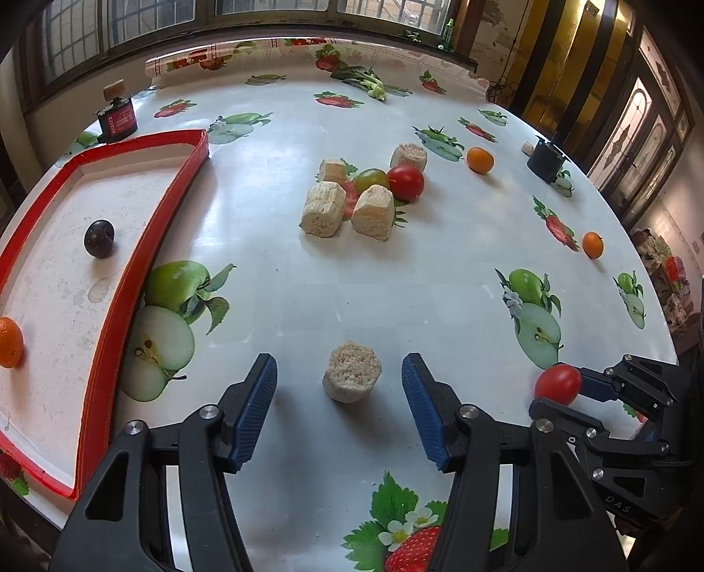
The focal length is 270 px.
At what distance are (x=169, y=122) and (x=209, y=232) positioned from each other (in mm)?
269

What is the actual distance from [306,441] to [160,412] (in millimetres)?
76

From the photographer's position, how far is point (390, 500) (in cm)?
10.0

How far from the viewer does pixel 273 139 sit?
0.830ft

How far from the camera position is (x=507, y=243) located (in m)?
0.215

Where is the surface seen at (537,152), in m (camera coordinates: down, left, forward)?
(-0.230, -0.336, 0.322)

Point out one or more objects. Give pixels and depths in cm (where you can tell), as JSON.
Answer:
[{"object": "dark plum", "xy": [99, 237]}, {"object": "red-rimmed white tray", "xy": [145, 246], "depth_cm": 13.2}, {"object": "green tomato", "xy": [372, 178], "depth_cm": 19.9}, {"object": "orange", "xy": [10, 342]}]

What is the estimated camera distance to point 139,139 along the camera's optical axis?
0.639 ft

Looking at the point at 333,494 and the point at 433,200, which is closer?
the point at 333,494

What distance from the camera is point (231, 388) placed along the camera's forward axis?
0.088 m

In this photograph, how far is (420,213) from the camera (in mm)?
214

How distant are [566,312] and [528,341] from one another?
76 millimetres

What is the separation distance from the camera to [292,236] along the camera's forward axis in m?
0.180

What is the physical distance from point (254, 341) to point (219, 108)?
36.2 cm

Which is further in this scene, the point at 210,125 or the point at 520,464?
the point at 210,125

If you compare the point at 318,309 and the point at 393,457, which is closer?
the point at 393,457

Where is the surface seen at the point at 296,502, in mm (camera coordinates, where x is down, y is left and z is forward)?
(98, 19, 95)

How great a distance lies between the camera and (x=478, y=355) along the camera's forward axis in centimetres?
15.0
